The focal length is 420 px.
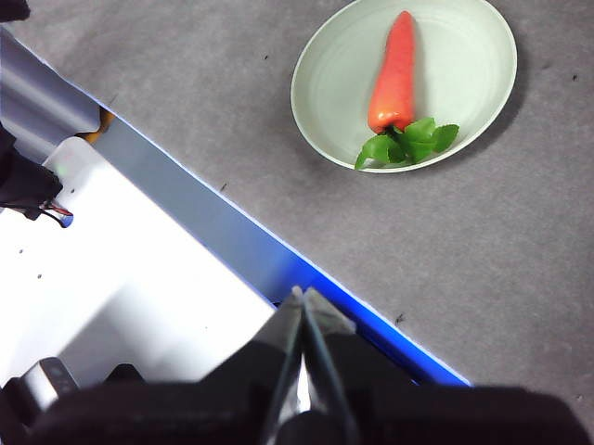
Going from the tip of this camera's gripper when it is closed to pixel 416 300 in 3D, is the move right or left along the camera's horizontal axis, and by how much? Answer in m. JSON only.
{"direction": "right", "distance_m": 0.089}

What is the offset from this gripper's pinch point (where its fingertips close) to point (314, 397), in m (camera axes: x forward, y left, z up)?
(-0.027, -0.003, -0.019)

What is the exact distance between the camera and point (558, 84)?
35.1cm

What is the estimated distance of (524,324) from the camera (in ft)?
0.995

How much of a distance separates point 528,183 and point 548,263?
0.066 meters

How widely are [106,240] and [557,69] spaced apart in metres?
0.469

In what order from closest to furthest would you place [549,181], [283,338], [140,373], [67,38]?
[283,338]
[549,181]
[140,373]
[67,38]

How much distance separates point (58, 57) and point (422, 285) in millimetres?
589

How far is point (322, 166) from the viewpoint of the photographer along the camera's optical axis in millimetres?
402

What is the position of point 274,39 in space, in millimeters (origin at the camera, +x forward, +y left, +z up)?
(474, 34, 206)

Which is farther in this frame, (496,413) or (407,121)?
(407,121)

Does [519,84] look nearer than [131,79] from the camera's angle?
Yes

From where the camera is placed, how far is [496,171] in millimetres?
345

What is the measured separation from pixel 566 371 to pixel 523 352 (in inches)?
1.09

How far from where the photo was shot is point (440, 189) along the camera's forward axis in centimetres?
35.6

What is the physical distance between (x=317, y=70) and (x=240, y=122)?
98mm

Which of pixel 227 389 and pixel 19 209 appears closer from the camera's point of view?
pixel 227 389

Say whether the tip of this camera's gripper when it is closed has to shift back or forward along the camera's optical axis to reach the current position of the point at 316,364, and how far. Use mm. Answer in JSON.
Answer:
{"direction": "back", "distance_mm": 33}

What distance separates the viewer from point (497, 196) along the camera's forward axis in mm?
339

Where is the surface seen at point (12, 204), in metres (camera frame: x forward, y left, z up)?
(0.465, 0.323, 0.019)

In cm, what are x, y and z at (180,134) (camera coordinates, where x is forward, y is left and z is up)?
(47.3, 14.0, 9.8)

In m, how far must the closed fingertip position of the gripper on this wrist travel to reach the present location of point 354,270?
0.230

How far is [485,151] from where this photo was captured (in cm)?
35.4

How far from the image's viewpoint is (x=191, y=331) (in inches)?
15.45

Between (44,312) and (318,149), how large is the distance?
1.146 ft

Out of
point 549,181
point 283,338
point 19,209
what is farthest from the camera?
point 19,209

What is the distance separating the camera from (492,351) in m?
0.305
